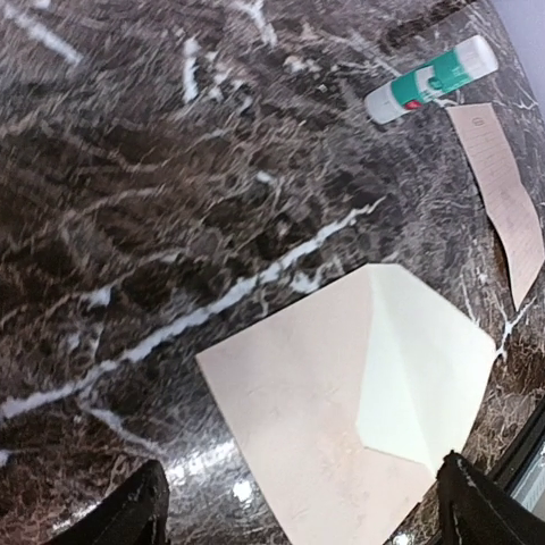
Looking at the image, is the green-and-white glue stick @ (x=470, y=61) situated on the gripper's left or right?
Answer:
right
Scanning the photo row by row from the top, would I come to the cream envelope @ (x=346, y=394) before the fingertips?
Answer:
yes
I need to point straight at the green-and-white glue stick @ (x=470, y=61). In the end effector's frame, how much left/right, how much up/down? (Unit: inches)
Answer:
3.7 right, 4.8 up
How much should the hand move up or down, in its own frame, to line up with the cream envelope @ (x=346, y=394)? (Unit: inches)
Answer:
1.9 down
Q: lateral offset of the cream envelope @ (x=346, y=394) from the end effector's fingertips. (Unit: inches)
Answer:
0.9 right
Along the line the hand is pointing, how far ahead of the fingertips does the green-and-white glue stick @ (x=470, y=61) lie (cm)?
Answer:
14.9
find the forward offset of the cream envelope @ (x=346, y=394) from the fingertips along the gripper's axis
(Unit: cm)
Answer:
8.9
